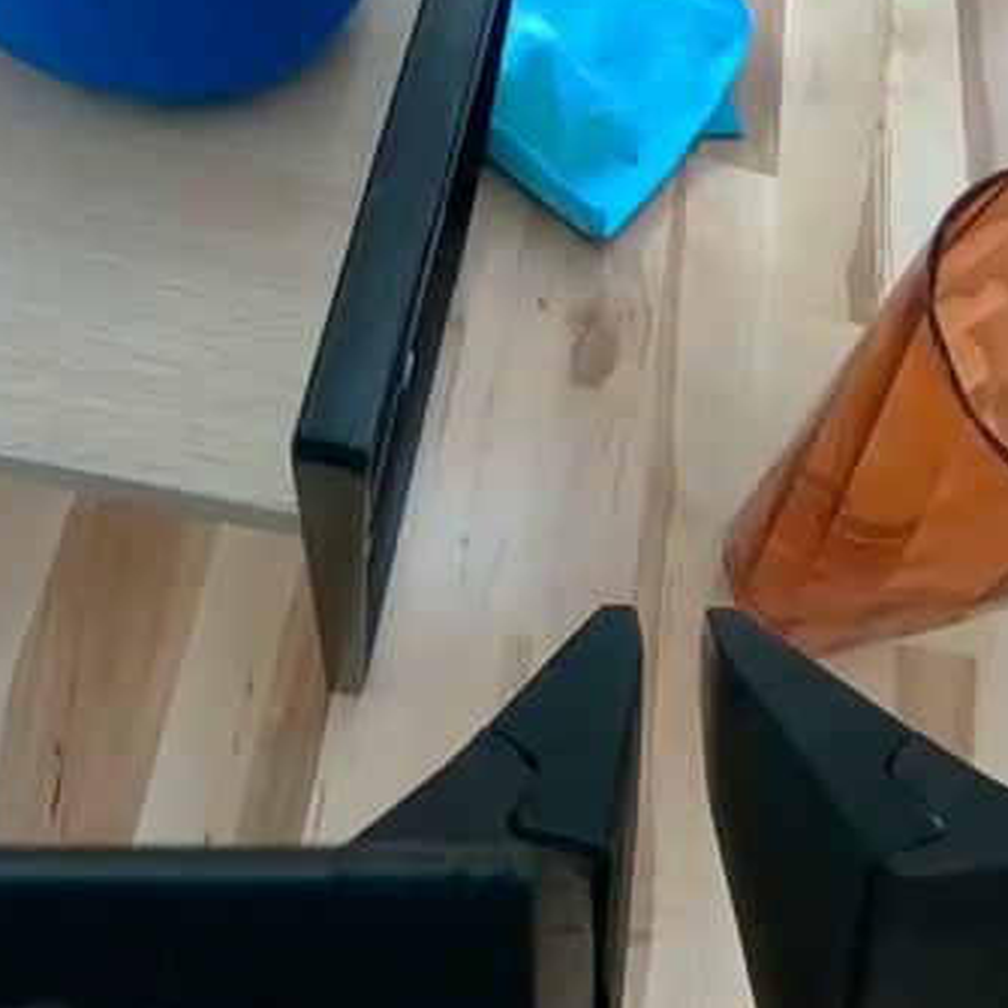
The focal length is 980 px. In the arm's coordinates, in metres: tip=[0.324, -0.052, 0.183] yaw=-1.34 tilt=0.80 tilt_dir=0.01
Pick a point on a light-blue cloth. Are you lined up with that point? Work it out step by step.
Light-blue cloth: pixel (627, 46)
Spot straight below the gripper: (492, 824)
Offset right in the picture: about 0.041 m
Offset up in the picture: about 0.301 m
Picture right, in the arm's axes = (cos(yaw), sin(yaw)) = (cos(-1.34), sin(-1.34)) = (0.229, -0.973)
Picture up, in the arm's axes = (-sin(yaw), cos(yaw)) = (0.973, 0.229)
Move = offset right * picture right + offset up * picture up = 0.041 * (0.229, -0.973) + 0.301 * (0.973, 0.229) = (0.302, 0.029) m
Target = tip + move = (0.324, -0.052) + (0.302, 0.029) = (0.626, -0.023) m
Distance to move = sqrt(0.302^2 + 0.029^2) = 0.303 m
Lined up (within 0.02 m)? 0.303 >= 0.02, so no
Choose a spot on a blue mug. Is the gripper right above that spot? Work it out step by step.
Blue mug: pixel (151, 16)
Spot straight below the gripper: (492, 824)
Offset right in the picture: about -0.080 m
Offset up in the picture: about 0.108 m
Picture right, in the arm's axes = (cos(yaw), sin(yaw)) = (cos(-1.34), sin(-1.34)) = (0.229, -0.973)
Picture up, in the arm's axes = (-sin(yaw), cos(yaw)) = (0.973, 0.229)
Move = offset right * picture right + offset up * picture up = -0.080 * (0.229, -0.973) + 0.108 * (0.973, 0.229) = (0.087, 0.103) m
Target = tip + move = (0.324, -0.052) + (0.087, 0.103) = (0.411, 0.051) m
Distance to move = sqrt(0.087^2 + 0.103^2) = 0.135 m
Lined up (within 0.02 m)? 0.135 >= 0.02, so no
